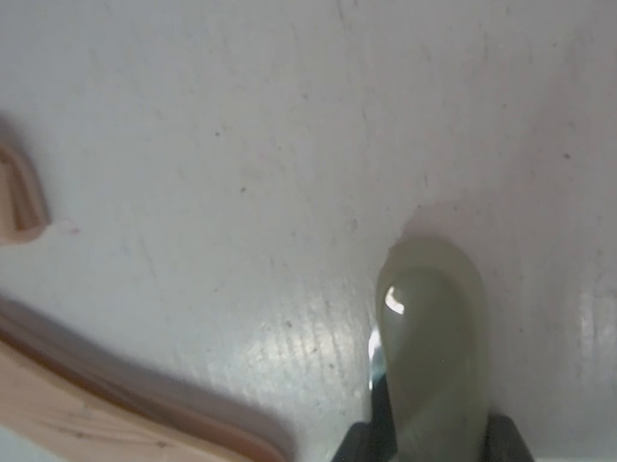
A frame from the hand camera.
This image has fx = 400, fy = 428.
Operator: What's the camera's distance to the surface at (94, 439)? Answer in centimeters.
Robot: 11.0 cm
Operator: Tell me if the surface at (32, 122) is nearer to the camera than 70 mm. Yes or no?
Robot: No
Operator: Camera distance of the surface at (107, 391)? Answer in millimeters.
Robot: 110 mm
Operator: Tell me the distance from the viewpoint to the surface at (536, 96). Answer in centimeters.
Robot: 6.7 cm
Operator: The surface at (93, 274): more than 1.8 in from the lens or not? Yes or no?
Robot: Yes
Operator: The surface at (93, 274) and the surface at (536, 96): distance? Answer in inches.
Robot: 4.1 in
